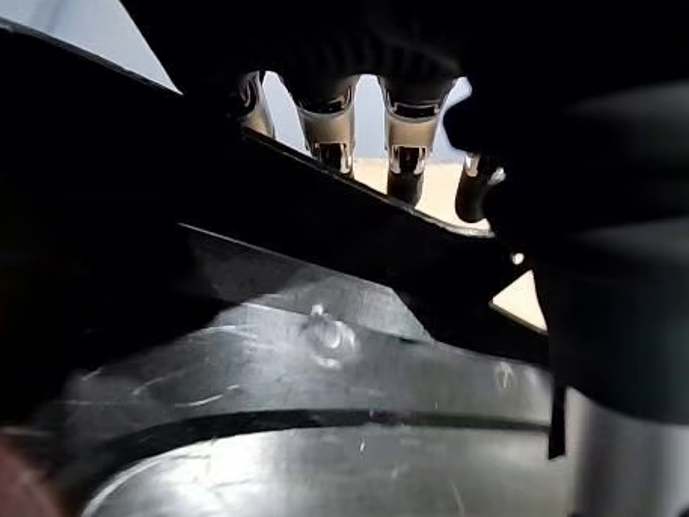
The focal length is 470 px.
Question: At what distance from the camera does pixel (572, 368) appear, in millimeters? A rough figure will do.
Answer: Estimated at 66mm.

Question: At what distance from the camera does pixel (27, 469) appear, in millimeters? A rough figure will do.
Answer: Estimated at 121mm.

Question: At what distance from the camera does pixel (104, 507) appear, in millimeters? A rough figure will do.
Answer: Estimated at 120mm.

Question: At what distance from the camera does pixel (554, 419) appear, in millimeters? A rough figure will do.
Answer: Estimated at 83mm.

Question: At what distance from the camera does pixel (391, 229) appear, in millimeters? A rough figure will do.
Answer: Estimated at 163mm.

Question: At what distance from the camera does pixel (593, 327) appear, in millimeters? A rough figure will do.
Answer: Estimated at 60mm.

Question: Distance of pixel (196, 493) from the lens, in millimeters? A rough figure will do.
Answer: Depth: 128mm.

